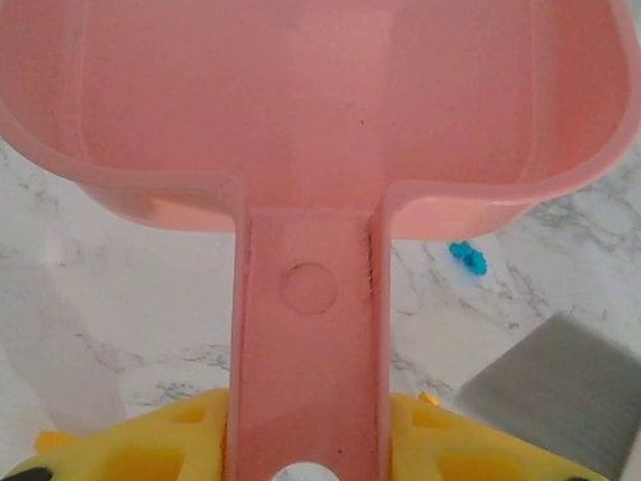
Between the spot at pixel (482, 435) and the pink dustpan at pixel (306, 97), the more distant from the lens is the pink dustpan at pixel (306, 97).
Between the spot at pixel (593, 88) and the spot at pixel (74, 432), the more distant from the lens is the spot at pixel (74, 432).
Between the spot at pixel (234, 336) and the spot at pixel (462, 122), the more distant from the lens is the spot at pixel (462, 122).
